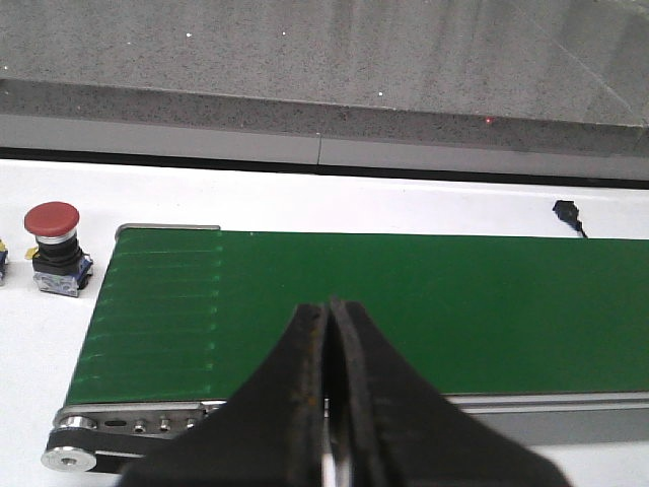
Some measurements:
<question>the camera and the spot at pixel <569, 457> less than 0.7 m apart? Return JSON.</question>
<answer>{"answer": true}</answer>
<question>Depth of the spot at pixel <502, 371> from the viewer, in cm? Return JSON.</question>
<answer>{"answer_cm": 33.3}</answer>
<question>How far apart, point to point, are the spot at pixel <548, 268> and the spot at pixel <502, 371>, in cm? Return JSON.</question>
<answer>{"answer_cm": 12.3}</answer>
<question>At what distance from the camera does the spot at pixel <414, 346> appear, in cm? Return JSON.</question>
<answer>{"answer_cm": 34.1}</answer>
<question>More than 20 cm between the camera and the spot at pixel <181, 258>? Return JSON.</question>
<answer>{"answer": true}</answer>
